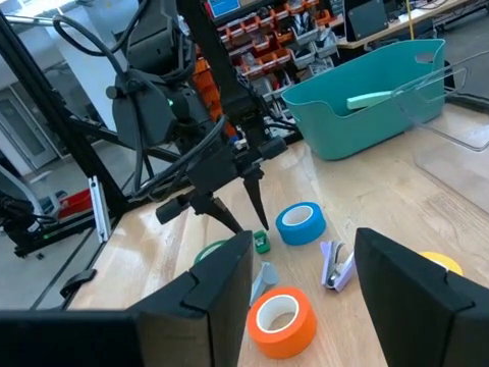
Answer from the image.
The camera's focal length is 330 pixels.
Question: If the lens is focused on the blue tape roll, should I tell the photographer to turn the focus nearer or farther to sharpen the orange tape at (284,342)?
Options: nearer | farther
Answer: nearer

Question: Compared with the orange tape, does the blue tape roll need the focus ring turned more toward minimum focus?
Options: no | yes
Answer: no

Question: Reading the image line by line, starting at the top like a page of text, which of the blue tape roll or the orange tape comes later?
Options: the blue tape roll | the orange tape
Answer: the orange tape

